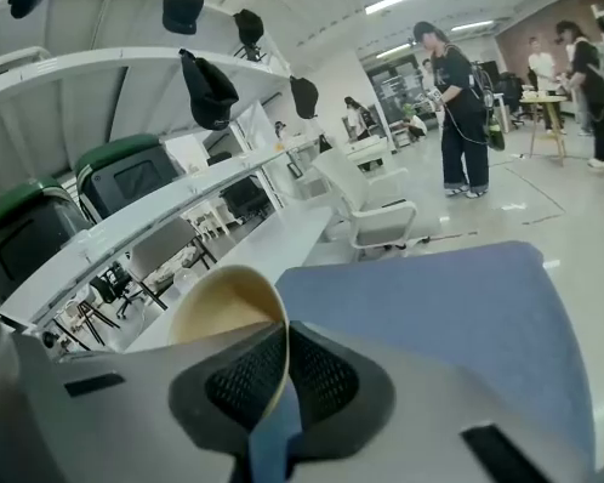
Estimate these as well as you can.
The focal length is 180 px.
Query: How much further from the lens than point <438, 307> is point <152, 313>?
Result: roughly 1.619 meters
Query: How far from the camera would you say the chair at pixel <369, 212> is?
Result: roughly 0.836 meters
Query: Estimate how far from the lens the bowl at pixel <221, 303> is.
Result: roughly 0.148 meters
